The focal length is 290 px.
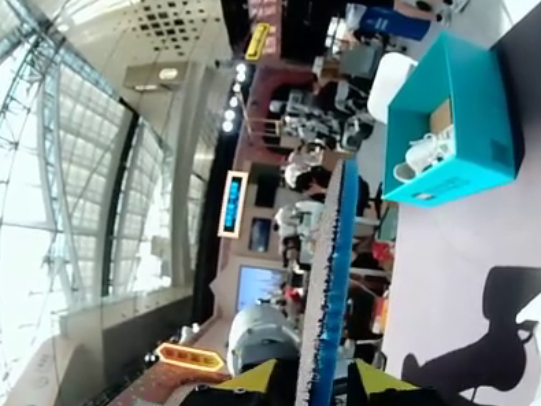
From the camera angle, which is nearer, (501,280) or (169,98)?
(501,280)

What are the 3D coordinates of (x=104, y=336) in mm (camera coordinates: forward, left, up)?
(4440, 3292, -2310)

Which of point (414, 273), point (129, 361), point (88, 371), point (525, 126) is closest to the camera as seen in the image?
point (525, 126)

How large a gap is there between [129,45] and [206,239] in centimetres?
518.7

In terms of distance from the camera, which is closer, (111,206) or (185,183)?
(111,206)

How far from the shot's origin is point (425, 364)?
55.9 centimetres

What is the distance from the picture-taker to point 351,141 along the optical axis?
491.9 cm

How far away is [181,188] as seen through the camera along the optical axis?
6415 mm

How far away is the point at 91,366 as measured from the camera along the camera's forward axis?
3844 millimetres

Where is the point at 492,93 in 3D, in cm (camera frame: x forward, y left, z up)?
(40.0, -39.8, 23.2)

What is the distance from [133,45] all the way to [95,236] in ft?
13.790

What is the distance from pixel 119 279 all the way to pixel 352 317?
4.864 metres

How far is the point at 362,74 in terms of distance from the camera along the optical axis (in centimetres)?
352.4

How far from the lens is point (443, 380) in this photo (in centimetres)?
46.0

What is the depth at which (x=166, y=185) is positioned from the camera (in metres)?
6.176

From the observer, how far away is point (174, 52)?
574.2 centimetres

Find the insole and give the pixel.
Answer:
(333, 262)

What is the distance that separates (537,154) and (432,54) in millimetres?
321
